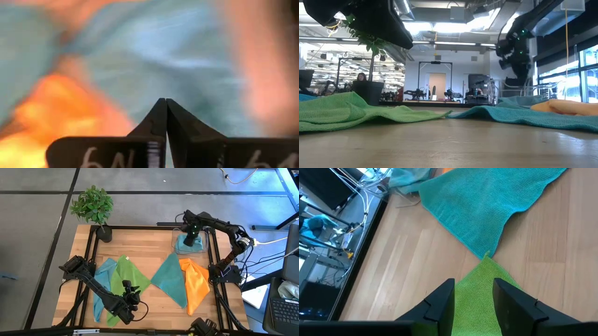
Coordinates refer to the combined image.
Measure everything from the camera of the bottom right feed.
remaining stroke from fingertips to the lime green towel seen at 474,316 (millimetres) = 96
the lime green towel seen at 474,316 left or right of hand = right
